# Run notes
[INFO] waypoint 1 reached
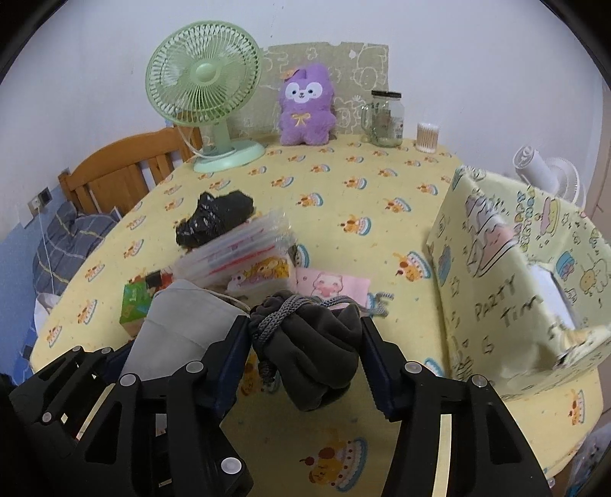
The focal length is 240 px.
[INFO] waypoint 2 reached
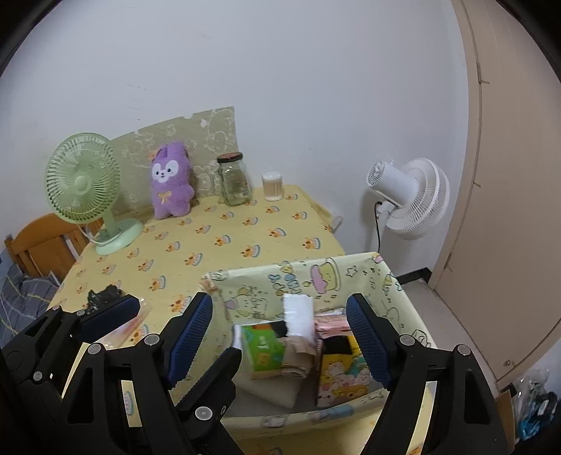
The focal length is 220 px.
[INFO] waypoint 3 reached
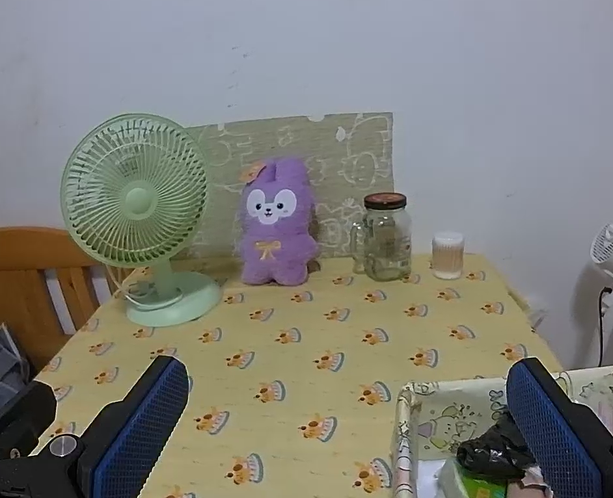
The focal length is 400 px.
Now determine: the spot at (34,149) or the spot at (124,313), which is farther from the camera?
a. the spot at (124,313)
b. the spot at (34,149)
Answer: b
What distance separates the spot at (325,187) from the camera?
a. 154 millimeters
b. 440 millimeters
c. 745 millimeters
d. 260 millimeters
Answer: c
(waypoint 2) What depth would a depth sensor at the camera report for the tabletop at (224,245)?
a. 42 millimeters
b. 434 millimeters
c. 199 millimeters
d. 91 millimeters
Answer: b
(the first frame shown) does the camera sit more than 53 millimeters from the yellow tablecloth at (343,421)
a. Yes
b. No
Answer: a
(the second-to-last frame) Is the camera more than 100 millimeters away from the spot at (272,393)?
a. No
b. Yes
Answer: b
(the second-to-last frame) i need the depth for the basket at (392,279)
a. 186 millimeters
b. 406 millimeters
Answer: a
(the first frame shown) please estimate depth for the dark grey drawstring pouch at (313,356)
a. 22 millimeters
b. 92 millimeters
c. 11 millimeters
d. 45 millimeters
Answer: b
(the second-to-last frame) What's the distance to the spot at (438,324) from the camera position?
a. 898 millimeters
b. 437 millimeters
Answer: a
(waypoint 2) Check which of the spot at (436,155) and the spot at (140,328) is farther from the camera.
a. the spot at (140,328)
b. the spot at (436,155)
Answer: b
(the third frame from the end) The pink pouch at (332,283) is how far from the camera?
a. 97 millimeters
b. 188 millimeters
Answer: b
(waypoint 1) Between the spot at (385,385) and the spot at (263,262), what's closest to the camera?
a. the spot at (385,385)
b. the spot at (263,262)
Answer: a
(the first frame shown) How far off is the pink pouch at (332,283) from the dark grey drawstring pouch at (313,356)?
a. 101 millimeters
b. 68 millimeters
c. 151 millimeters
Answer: a
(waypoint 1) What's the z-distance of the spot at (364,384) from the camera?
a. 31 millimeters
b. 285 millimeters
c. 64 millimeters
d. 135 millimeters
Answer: d
